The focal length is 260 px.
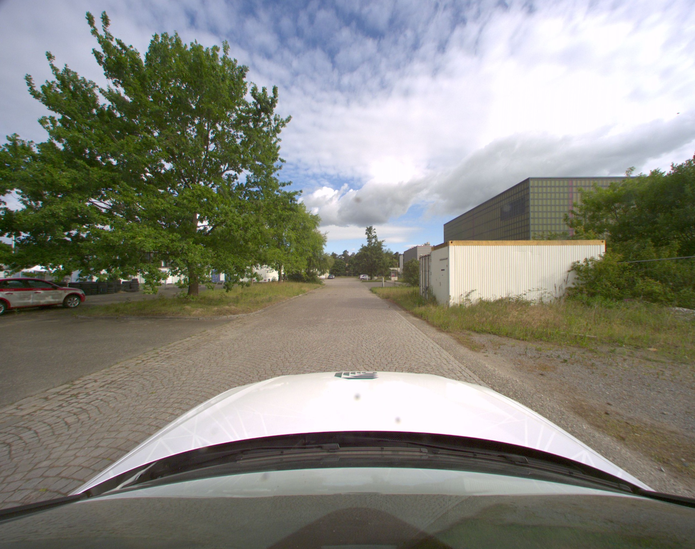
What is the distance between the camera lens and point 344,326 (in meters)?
7.57

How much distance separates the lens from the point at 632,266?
34.4ft

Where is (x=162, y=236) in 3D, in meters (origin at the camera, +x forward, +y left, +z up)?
(8.41, 6.14, 1.17)

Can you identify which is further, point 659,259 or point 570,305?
point 659,259

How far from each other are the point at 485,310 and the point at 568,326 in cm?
198

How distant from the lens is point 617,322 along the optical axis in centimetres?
710

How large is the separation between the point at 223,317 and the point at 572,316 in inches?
448

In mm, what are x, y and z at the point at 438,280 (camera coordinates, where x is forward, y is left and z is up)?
(11594, -3836, -335)

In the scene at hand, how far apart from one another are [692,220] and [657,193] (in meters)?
1.86

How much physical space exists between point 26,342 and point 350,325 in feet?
24.9

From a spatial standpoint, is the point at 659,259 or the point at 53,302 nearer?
the point at 659,259

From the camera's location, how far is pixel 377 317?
9065 mm

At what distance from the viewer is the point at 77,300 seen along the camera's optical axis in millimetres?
10677

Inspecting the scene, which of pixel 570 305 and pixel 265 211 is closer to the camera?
pixel 570 305

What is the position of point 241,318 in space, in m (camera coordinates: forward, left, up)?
(9.70, 4.13, -1.67)

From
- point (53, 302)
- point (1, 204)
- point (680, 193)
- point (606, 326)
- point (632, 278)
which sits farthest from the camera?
point (53, 302)

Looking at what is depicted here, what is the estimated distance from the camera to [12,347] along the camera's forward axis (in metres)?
5.49

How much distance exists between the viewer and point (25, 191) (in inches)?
314

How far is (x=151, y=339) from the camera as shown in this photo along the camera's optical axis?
20.7ft

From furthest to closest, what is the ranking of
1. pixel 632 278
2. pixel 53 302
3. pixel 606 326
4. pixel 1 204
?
pixel 53 302 > pixel 632 278 > pixel 1 204 > pixel 606 326

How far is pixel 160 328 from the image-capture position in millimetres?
7458

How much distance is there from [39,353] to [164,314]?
15.8 feet

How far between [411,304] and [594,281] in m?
6.86
